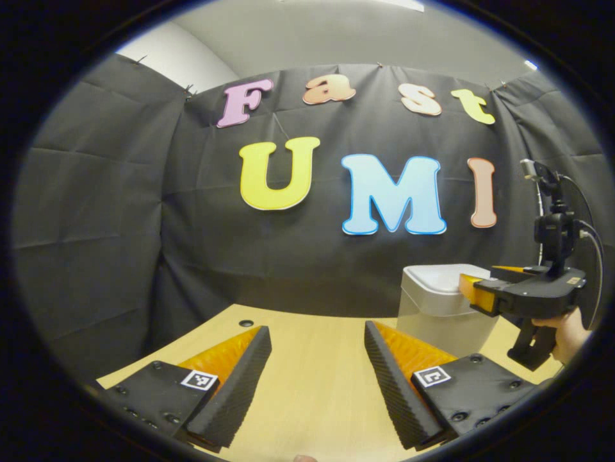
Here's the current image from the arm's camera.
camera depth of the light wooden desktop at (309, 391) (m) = 0.33
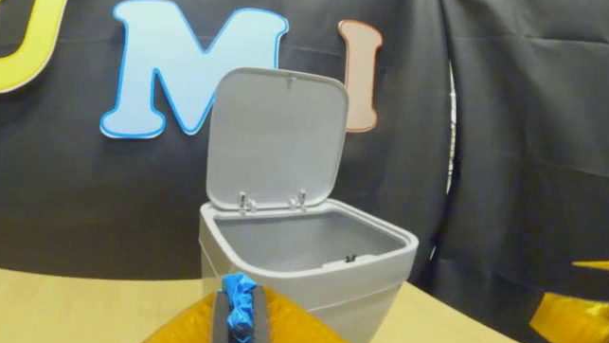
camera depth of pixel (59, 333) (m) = 0.33
